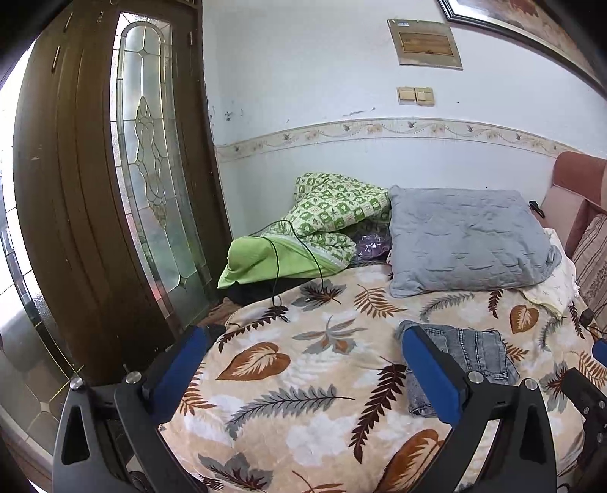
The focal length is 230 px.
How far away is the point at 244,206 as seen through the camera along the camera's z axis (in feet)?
4.257

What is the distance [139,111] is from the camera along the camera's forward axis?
0.635 meters

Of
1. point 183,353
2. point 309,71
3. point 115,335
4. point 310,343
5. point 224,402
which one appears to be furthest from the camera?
point 309,71

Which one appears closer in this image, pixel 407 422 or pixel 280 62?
pixel 407 422

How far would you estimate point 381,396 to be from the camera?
1.210 ft

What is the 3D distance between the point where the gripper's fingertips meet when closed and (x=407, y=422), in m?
0.354

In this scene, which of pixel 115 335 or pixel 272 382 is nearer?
pixel 272 382

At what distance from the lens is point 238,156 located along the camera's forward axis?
117.3cm

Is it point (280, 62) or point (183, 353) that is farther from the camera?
point (280, 62)

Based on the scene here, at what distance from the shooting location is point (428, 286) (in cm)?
63.9

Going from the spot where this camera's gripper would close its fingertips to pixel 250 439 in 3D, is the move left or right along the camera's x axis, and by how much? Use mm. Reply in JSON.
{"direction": "left", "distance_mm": 90}

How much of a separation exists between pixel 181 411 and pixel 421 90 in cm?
140.6

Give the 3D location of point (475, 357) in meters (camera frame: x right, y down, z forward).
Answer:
(0.347, 0.195, 0.341)

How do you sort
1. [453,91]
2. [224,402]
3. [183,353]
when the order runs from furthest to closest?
[453,91], [224,402], [183,353]

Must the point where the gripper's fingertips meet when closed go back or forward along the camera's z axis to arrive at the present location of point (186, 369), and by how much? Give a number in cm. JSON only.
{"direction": "back", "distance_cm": 4.6}

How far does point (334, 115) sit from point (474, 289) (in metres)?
0.942

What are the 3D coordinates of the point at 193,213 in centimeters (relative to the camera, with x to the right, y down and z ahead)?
(-52.6, -22.8, 102.9)

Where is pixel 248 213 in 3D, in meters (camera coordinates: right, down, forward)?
(-0.312, -0.275, 1.308)

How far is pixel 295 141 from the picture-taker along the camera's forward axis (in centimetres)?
105.1

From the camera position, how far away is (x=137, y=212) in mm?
729

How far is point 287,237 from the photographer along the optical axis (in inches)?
28.74

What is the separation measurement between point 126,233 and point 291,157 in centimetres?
83.8

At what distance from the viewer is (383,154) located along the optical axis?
94.6 centimetres

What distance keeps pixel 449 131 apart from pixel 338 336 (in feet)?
3.290

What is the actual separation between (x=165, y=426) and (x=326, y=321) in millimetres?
483

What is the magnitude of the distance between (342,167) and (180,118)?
0.831m

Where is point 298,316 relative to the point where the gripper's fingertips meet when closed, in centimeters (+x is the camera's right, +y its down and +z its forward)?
(-1.0, 12.3, 51.3)
